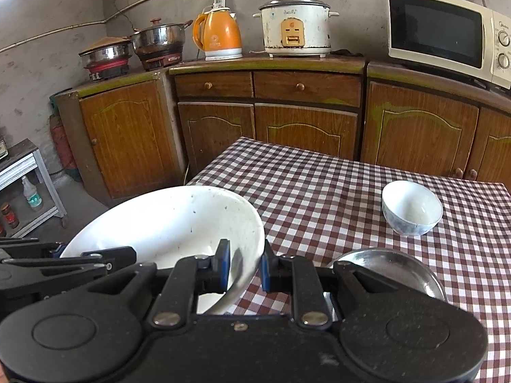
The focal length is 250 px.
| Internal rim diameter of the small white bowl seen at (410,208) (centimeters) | 12.0 centimetres |
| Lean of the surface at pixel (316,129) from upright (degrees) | 3 degrees |
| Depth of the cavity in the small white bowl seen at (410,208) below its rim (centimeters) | 5.2 centimetres |
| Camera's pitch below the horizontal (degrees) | 36 degrees |
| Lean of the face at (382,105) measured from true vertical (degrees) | 2 degrees |
